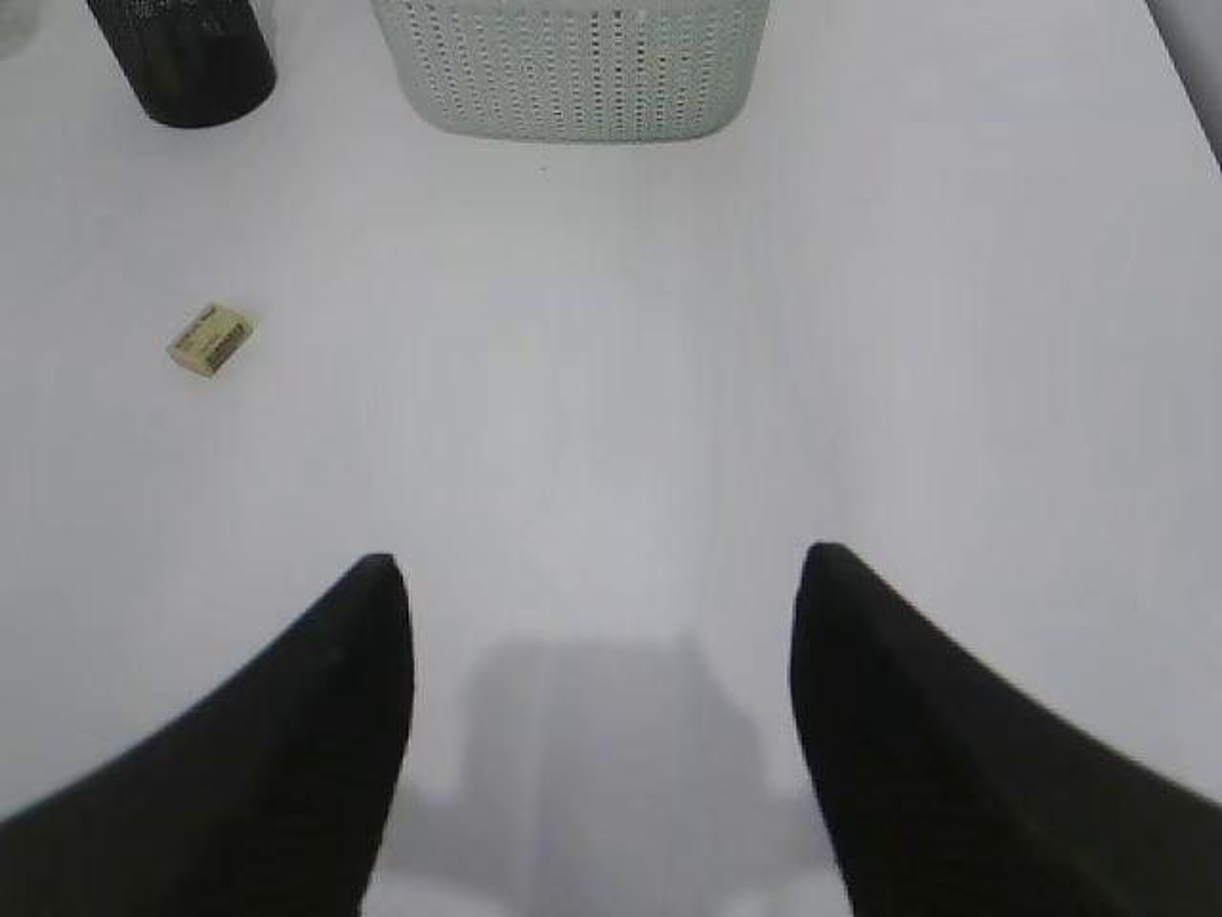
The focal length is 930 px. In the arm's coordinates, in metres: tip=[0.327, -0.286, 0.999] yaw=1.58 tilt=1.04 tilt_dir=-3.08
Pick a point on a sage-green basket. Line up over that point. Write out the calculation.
Sage-green basket: at (569, 67)
Spot straight below the gripper: (656, 899)
Gap right in the image ≈ -0.026 m
Gap up in the image ≈ 0.374 m
Image right, in the arm's axes = (cos(yaw), sin(yaw)) = (cos(1.58), sin(1.58)) = (-0.009, 1.000)
Image up, in the arm's axes = (-sin(yaw), cos(yaw)) = (-1.000, -0.009)
Move = gap right × image right + gap up × image up = -0.026 × (-0.009, 1.000) + 0.374 × (-1.000, -0.009) = (-0.374, -0.029) m
Goal = tip + move = (0.327, -0.286) + (-0.374, -0.029) = (-0.047, -0.315) m
Distance to move = √((-0.374)² + (-0.029)²) = 0.375 m
Lined up to begin with (within 0.02 m)? 0.375 ≥ 0.02, so no
